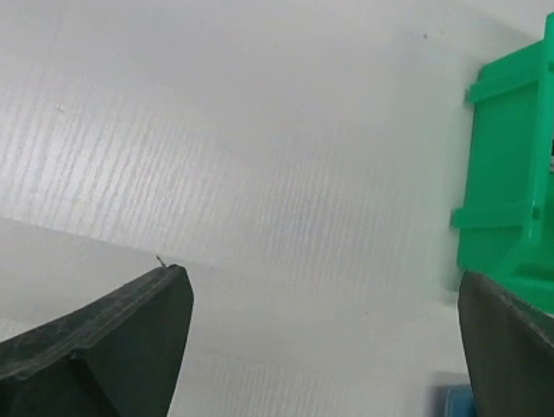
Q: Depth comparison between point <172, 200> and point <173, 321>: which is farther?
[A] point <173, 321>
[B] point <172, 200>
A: B
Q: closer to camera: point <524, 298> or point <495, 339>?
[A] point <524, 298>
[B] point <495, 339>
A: B
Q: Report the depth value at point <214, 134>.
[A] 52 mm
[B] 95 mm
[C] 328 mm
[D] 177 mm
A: C
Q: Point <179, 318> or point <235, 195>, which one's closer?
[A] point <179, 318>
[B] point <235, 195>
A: A
